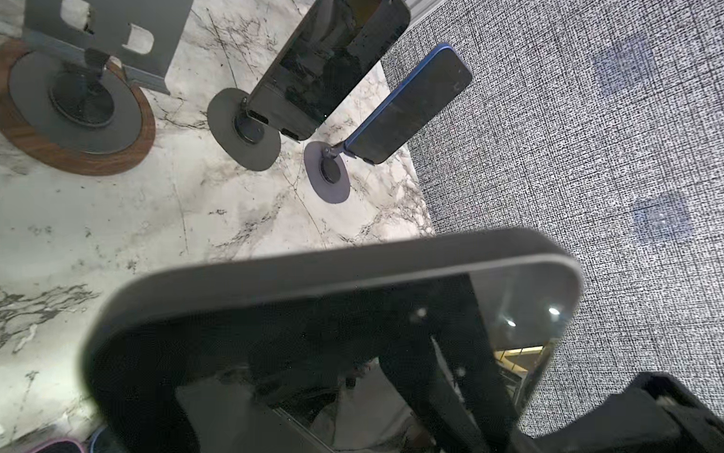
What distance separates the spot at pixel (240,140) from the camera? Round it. roughly 13 in
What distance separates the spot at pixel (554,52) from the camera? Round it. roughly 22 in
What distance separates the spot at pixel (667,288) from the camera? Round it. roughly 21 in
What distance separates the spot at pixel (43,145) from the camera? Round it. roughly 8 in
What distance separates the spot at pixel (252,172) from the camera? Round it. roughly 13 in
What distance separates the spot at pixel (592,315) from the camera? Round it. roughly 23 in
